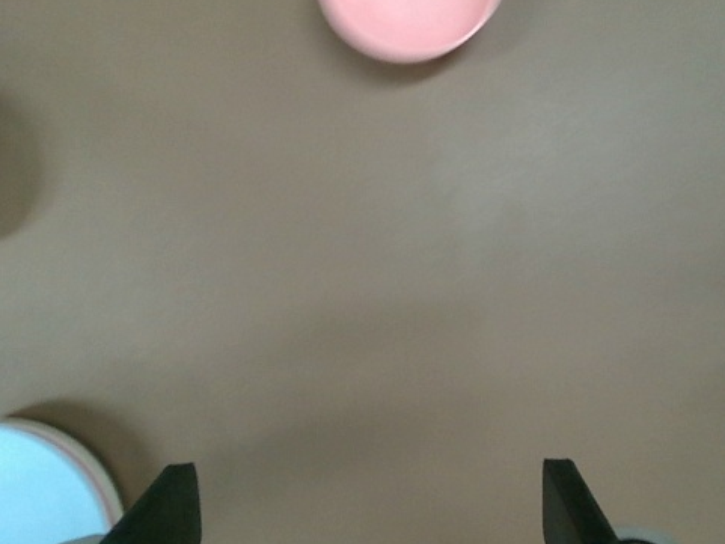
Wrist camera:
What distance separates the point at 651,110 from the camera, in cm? 45.8 centimeters.
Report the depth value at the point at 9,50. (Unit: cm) 51.9 centimeters.
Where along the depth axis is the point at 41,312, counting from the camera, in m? 0.531 meters.
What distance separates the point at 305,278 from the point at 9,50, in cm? 32.2 centimeters.
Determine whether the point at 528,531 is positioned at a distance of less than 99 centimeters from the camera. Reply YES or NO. YES.
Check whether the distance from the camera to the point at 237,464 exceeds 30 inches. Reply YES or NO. NO.
